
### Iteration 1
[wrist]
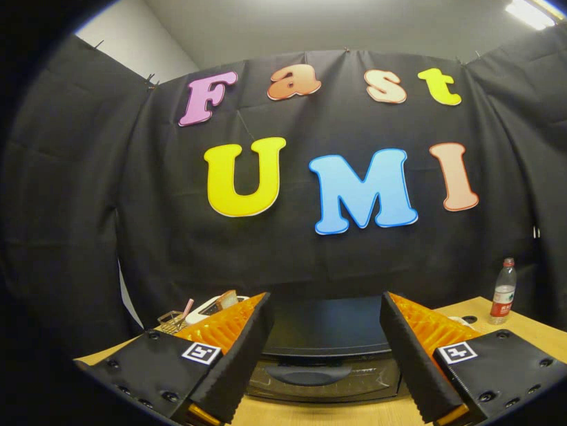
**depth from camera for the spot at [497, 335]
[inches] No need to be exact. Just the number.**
2

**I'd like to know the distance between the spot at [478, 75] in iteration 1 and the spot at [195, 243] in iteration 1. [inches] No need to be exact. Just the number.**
67


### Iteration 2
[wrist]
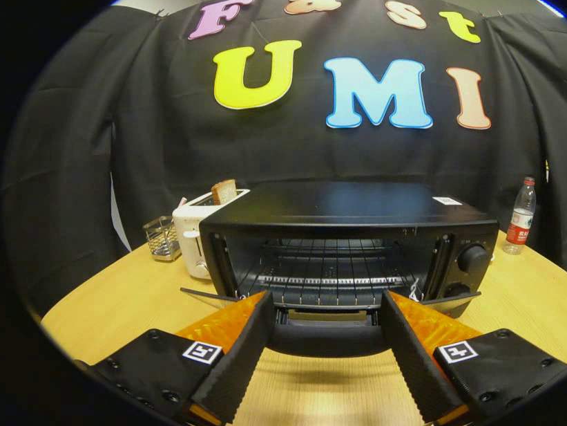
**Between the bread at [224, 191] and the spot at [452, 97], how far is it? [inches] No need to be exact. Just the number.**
33


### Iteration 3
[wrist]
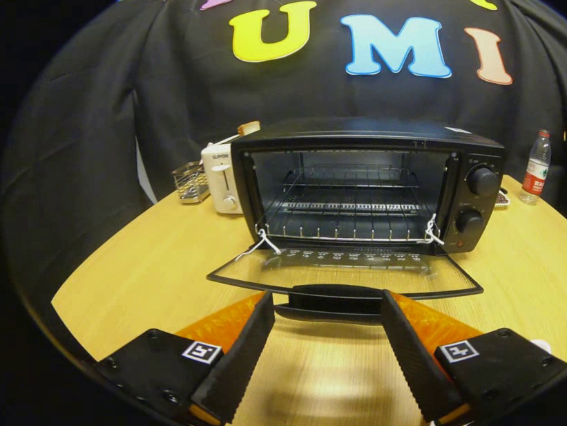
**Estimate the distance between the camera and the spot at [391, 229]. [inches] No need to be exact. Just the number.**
11

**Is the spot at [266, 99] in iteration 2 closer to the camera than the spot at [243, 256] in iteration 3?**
No

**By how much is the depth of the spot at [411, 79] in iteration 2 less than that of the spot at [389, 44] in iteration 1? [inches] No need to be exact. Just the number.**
32

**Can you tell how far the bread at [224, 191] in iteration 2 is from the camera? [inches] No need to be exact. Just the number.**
21

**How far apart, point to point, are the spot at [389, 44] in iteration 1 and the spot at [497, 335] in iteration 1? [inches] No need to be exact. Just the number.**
95

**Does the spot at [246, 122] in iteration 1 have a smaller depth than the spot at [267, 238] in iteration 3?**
No

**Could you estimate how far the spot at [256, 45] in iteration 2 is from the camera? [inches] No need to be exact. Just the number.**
25

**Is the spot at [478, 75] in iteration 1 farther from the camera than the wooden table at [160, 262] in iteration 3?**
Yes

